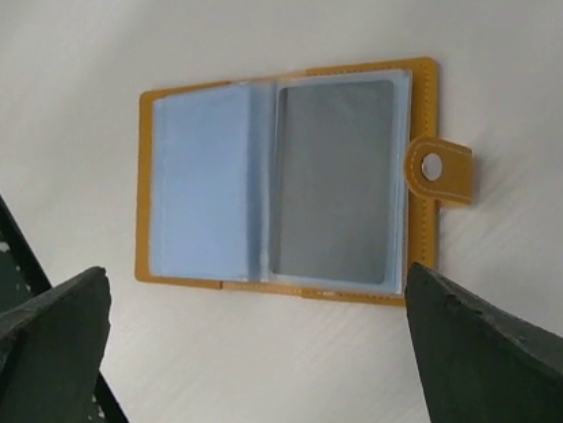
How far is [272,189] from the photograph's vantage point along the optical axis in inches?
9.67

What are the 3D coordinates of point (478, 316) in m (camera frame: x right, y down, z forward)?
(0.039, 0.021, 0.107)

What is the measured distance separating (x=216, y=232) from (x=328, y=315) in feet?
0.220

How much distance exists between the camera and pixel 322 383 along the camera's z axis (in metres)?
0.239

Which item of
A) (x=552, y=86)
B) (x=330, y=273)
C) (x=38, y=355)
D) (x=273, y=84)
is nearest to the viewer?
(x=38, y=355)

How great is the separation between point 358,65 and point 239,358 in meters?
0.149

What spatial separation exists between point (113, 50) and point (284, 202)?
0.150m

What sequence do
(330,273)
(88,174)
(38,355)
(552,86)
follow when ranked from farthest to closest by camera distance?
(88,174), (330,273), (552,86), (38,355)

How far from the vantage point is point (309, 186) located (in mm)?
236

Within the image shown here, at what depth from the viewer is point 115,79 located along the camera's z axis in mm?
307

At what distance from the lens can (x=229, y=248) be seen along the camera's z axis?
0.255 meters

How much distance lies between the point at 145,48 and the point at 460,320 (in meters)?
0.247

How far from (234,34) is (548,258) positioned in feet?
0.587

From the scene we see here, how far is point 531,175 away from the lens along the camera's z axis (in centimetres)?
20.4

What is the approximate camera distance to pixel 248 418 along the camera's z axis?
0.840 ft

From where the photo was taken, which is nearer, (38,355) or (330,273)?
(38,355)

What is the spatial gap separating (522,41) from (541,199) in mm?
63

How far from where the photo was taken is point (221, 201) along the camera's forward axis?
25.9cm

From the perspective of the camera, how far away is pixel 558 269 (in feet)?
0.651

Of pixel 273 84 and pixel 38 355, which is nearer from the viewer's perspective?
pixel 38 355

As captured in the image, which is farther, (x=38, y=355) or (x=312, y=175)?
(x=312, y=175)

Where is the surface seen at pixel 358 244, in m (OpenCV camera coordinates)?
(0.032, 0.014, 0.225)

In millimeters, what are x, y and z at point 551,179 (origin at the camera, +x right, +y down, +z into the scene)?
(102, -12, 201)
